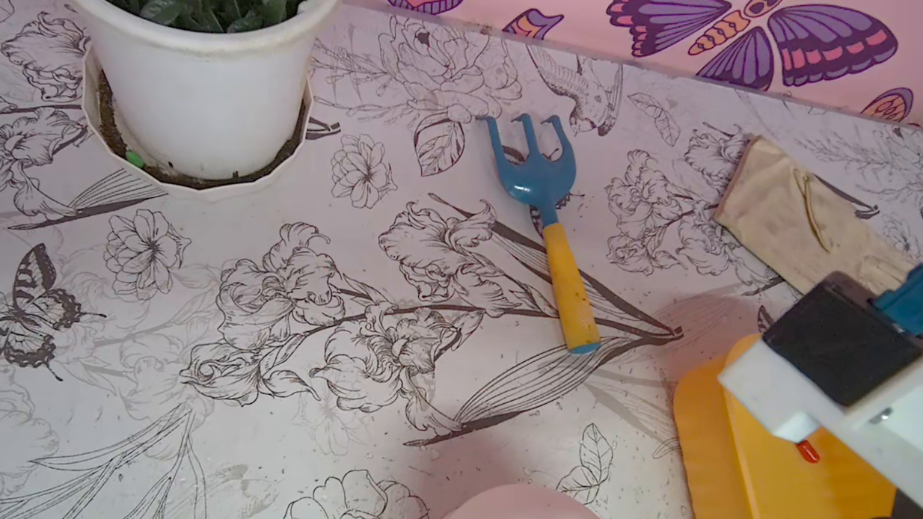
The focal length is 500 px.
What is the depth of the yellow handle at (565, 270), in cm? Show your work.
True size: about 10.3 cm
Edge pixels: (553, 223), (585, 350)
Size in the image = sqrt((585 - 553)^2 + (350 - 223)^2) = 131 px
Distance = focal length * true size / size in the image = 500 * 10.3 / 131 = 39.3 cm
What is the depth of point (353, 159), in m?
0.418
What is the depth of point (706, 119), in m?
0.539
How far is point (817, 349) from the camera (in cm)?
15.8
